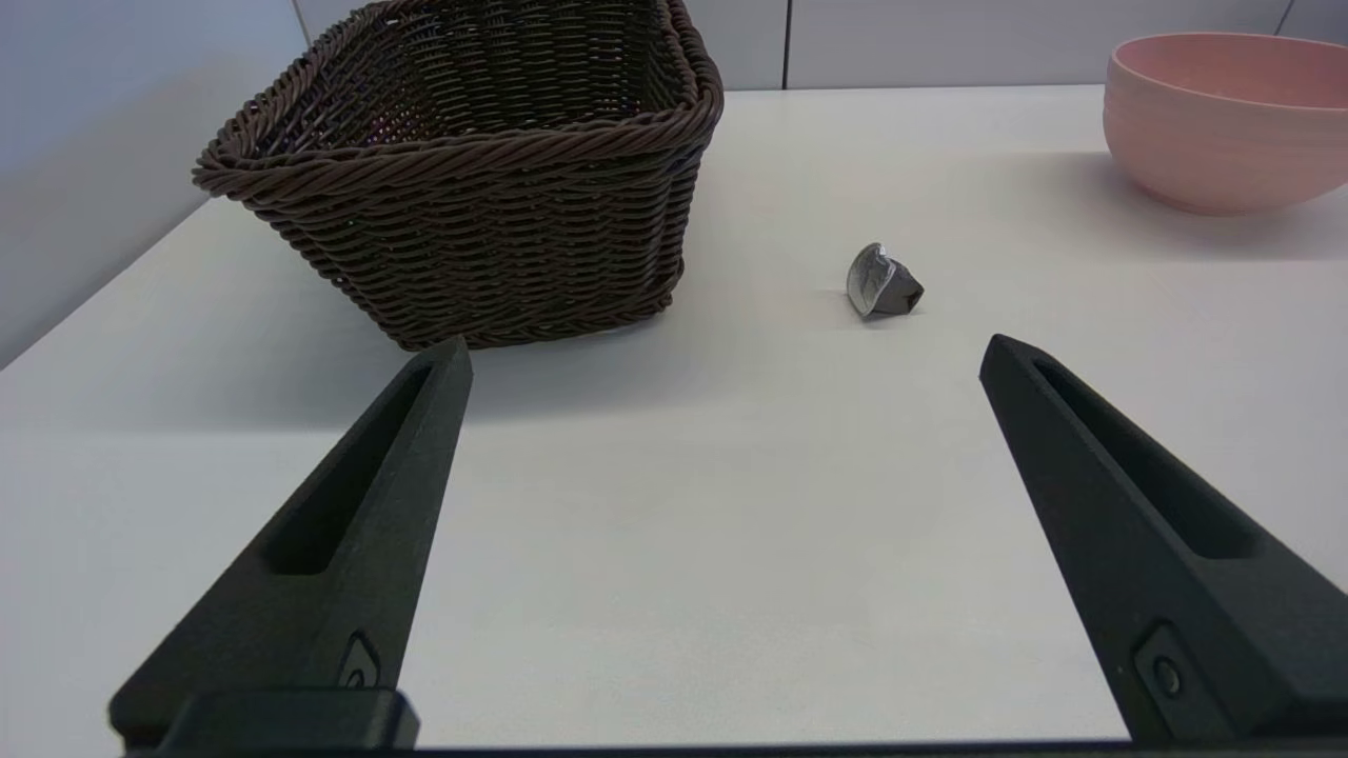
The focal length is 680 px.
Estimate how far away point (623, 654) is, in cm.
20.0
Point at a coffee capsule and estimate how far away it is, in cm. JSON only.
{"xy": [883, 284], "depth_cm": 31.2}
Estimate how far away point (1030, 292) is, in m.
0.339
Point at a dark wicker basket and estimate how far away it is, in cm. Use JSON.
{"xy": [473, 179], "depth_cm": 23.7}
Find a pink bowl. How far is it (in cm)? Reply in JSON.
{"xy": [1228, 117], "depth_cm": 33.7}
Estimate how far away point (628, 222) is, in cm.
27.0
